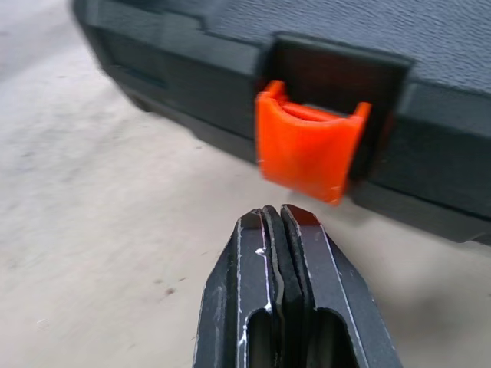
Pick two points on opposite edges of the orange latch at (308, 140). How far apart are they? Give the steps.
True size ≈ 2.9 cm
Edge pixels: (256, 124), (353, 154)
Apparent size = sqrt((353 - 256)^2 + (154 - 124)^2) = 102 px
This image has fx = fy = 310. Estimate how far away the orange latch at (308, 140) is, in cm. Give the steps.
Depth = focal length * true size / apparent size = 310 * 2.9 / 102 = 8.8 cm
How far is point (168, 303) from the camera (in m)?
0.11
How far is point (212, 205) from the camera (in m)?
0.12
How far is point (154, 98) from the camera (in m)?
0.12
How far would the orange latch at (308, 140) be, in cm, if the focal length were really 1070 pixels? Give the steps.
Depth = focal length * true size / apparent size = 1070 * 2.9 / 102 = 30.4 cm
